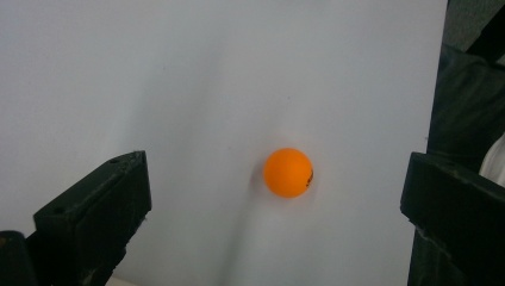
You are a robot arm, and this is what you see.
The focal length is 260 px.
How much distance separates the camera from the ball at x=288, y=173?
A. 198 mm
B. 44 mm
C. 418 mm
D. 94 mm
A
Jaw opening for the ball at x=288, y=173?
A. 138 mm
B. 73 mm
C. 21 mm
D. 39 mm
D
